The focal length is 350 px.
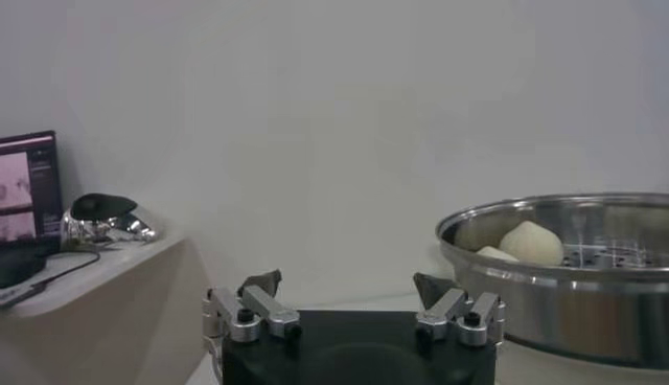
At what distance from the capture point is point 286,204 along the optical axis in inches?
28.64

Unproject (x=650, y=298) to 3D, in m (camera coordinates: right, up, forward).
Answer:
(0.222, -0.074, 0.240)

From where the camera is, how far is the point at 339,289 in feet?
2.441

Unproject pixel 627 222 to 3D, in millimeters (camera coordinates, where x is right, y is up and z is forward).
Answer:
(372, -36, 434)

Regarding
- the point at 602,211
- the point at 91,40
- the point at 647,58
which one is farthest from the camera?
the point at 91,40

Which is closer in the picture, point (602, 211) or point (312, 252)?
point (602, 211)

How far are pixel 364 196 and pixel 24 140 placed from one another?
727mm

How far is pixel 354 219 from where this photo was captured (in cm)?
72.1

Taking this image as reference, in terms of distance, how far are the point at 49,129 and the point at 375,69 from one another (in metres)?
0.716

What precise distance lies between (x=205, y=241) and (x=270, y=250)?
146 millimetres

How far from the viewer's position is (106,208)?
0.672m

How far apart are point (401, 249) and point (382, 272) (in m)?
0.065

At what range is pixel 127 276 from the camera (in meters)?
0.776

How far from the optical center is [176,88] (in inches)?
28.03

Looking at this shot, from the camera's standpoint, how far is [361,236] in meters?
0.725

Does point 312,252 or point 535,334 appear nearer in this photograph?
point 535,334

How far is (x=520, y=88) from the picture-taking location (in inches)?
26.23

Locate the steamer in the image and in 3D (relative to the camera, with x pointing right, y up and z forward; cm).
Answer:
(564, 282), at (17.6, -6.8, 26.2)
